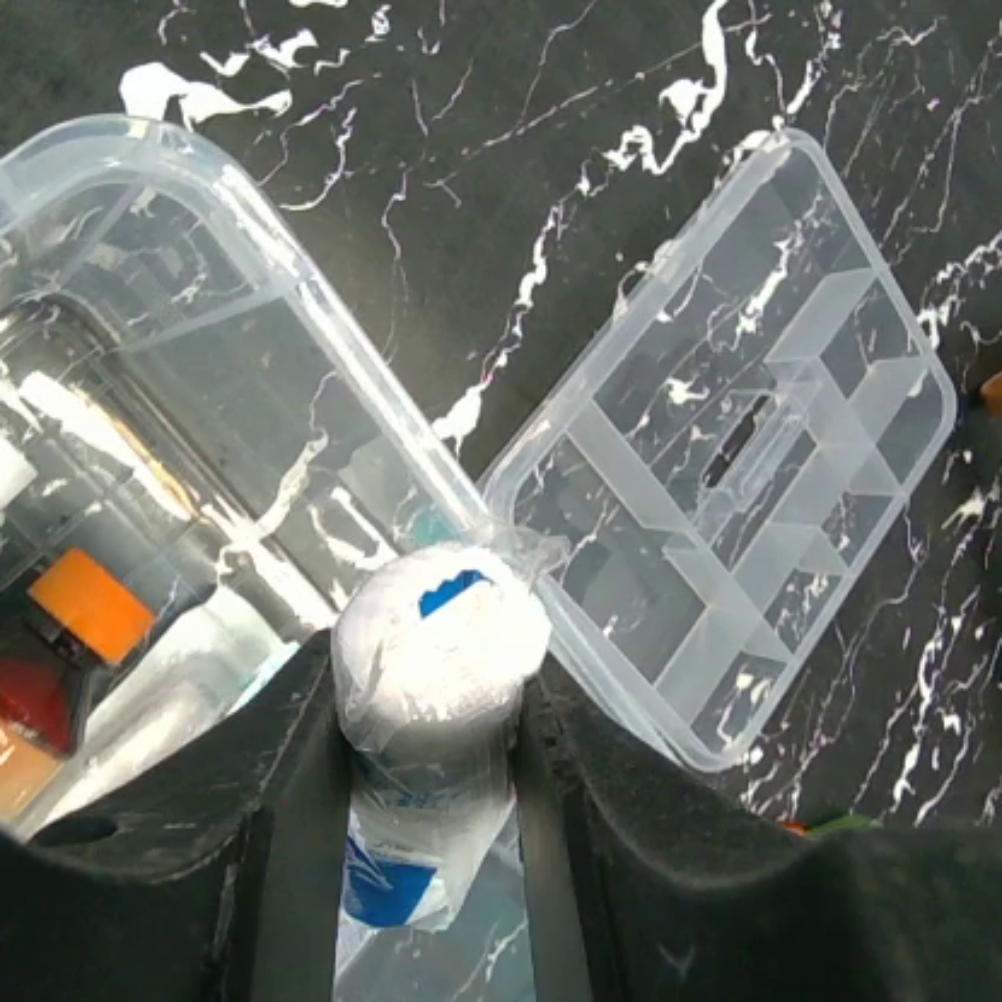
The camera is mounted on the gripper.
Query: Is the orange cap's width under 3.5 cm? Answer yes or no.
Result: Yes.
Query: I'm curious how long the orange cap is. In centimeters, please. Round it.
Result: ~3 cm.
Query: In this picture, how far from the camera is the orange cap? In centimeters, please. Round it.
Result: ~23 cm.
